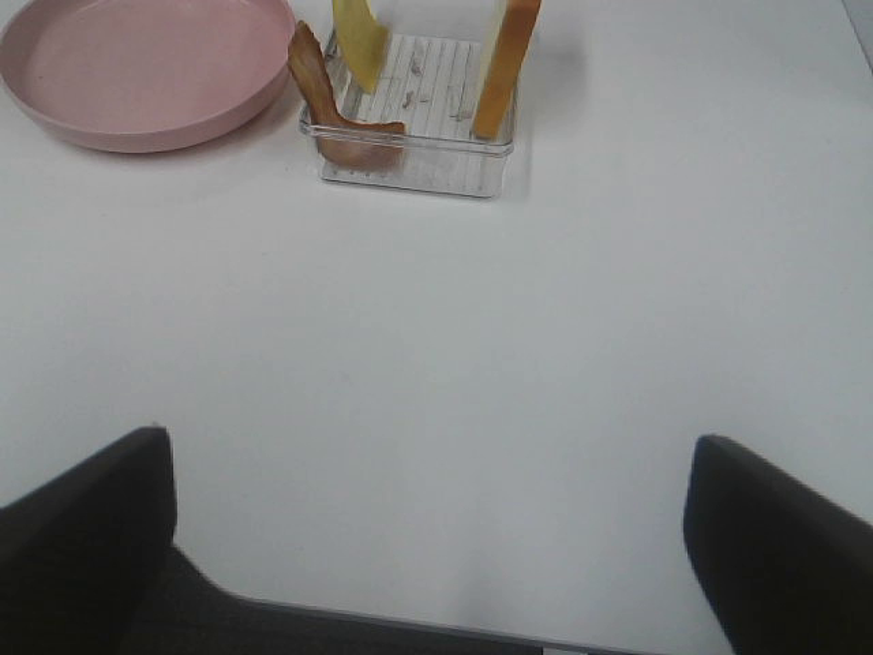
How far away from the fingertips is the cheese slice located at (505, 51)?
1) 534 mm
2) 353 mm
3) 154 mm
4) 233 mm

2) 353 mm

